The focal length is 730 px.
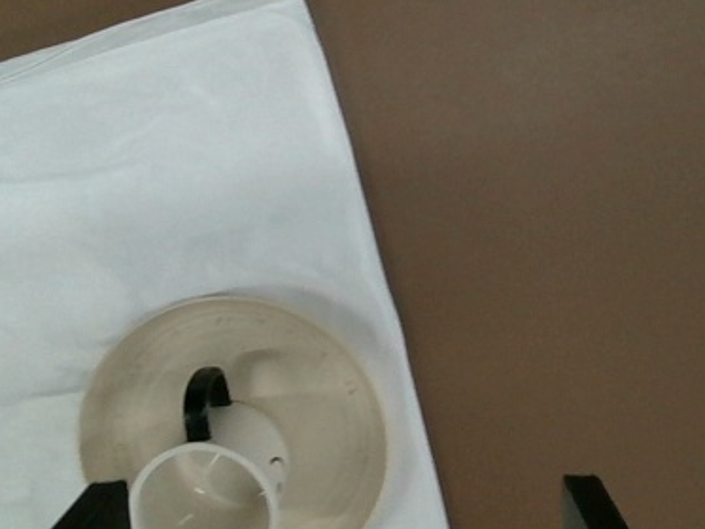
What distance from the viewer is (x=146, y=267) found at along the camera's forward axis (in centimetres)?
55.4

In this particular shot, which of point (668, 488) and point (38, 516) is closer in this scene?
point (668, 488)

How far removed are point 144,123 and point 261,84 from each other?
0.297 ft

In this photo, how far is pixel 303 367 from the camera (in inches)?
21.78

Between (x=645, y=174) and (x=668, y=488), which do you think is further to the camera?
(x=668, y=488)

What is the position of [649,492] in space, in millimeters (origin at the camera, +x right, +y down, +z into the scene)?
(229, 176, 559)

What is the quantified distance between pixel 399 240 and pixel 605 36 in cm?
20.6

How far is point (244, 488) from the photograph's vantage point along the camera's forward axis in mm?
575

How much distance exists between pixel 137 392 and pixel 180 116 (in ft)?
0.687

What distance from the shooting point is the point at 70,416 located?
0.581 meters

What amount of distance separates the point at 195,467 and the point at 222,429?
0.059m

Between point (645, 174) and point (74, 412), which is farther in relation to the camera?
point (74, 412)

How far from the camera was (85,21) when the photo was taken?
52.4cm

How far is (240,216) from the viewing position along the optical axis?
54.1 cm

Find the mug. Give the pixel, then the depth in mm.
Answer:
[205,516], 576 mm

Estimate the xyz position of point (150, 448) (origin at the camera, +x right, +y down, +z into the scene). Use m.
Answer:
(-0.154, 0.140, 0.577)

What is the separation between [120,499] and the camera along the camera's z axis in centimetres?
14.9

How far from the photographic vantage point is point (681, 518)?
56.2cm
